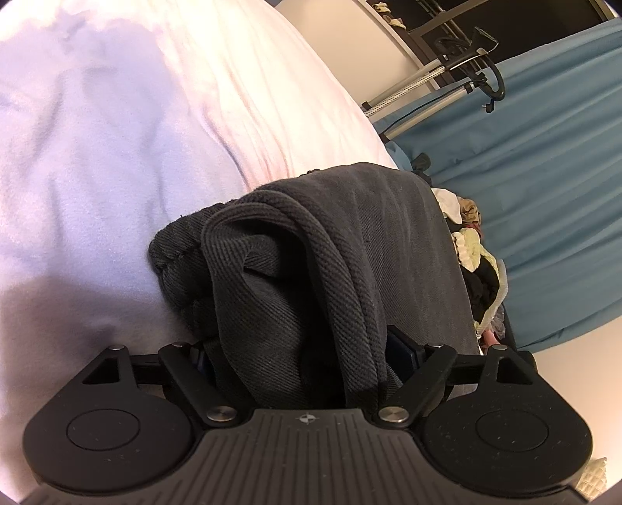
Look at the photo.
Operator: Where in the image can you see a pale bed sheet? (Use not visible if it's out of view.)
Robot: (117, 163)
Operator: What's the distance from my viewpoint to point (504, 278)?
Robot: approximately 110.3cm
Operator: Could you check which is nearer to the camera, the blue curtain near (544, 194) or point (336, 150)? (Use not visible if it's out of view.)
Robot: point (336, 150)
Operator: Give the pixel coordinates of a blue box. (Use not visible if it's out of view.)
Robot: not visible
